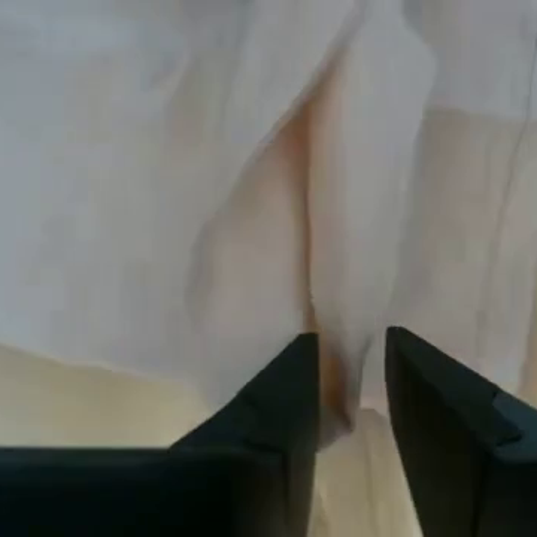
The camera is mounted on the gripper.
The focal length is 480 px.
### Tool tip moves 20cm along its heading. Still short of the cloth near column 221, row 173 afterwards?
no

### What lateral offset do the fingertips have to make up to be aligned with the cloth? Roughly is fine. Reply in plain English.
My estimate is 4cm to the left.

